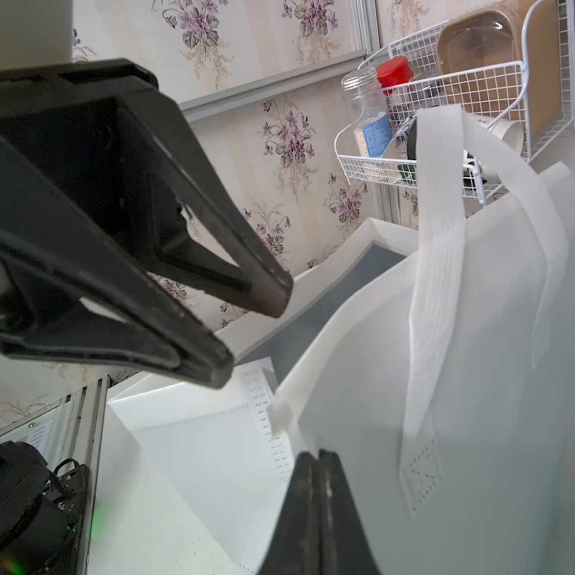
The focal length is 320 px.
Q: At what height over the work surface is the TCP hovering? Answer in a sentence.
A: The tips are 27.9 cm up.
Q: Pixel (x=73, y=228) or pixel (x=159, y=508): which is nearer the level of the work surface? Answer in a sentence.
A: Pixel (x=159, y=508) is lower.
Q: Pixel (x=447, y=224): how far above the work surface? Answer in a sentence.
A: It's 31.1 cm up.
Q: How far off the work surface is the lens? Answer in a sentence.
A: The camera is at 36.9 cm.
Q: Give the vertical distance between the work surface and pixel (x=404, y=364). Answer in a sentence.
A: It's 27.7 cm up.
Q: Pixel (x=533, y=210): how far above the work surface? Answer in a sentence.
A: Its height is 29.4 cm.
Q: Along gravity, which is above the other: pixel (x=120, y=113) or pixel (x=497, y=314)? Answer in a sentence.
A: It's pixel (x=120, y=113).
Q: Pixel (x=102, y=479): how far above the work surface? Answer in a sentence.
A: It's 0.0 cm up.
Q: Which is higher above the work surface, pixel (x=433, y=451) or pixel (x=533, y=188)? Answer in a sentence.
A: Pixel (x=533, y=188) is higher.
